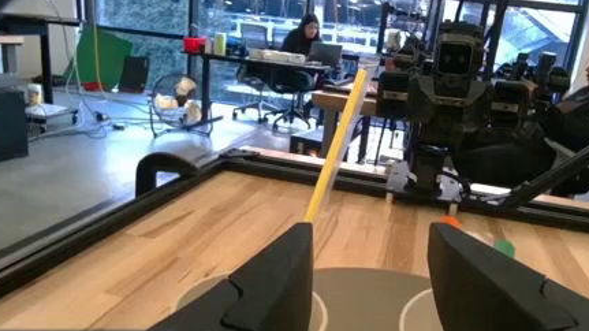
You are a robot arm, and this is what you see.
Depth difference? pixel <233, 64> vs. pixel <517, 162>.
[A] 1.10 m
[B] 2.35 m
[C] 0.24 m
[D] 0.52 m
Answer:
[B]
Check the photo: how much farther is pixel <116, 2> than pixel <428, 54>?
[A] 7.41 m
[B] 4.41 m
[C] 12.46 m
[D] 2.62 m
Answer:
[B]
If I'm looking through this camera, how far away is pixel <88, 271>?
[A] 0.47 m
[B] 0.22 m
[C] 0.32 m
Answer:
[A]
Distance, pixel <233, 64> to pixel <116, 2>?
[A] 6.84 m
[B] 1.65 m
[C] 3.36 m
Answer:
[B]
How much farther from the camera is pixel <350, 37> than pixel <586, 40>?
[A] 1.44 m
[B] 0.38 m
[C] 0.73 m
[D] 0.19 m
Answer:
[C]
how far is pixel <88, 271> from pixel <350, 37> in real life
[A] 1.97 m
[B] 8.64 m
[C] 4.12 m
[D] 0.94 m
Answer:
[C]
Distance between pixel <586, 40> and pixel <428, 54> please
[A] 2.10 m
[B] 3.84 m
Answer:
[B]
